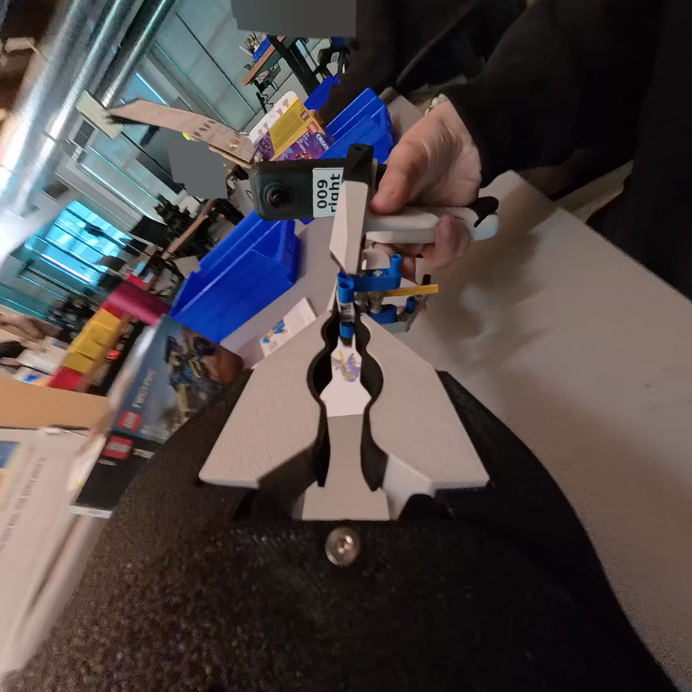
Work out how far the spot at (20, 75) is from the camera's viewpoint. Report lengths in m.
4.077 meters

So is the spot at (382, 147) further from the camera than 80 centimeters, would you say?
No

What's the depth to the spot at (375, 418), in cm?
7.9 centimeters

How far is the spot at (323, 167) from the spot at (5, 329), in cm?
576.4 centimeters

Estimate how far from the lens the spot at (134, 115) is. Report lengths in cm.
96.4 centimeters

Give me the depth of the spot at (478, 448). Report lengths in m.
0.072 meters

